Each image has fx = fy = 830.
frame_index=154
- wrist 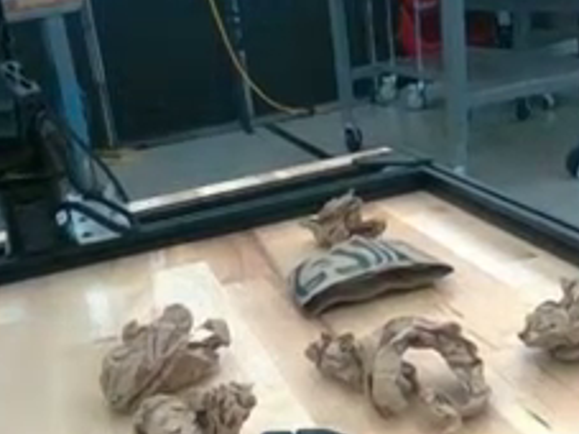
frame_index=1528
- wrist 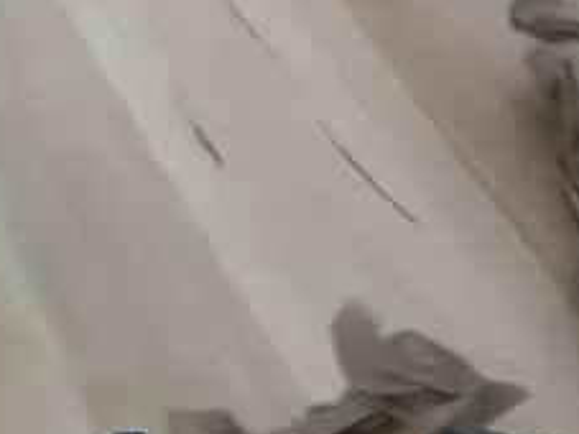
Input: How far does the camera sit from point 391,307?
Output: 7.4 in.
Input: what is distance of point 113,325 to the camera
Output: 7.5 in.
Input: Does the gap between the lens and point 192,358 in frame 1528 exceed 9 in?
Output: No.
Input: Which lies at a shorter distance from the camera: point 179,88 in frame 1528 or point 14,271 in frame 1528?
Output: Point 14,271 in frame 1528.
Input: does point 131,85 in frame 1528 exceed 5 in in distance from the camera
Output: Yes.
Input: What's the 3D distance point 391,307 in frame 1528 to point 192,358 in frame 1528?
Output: 1.8 in.
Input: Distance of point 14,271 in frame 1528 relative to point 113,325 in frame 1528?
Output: 1.3 in.
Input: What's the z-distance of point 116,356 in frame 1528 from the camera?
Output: 7.3 in.
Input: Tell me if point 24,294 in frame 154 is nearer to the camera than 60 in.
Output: Yes.
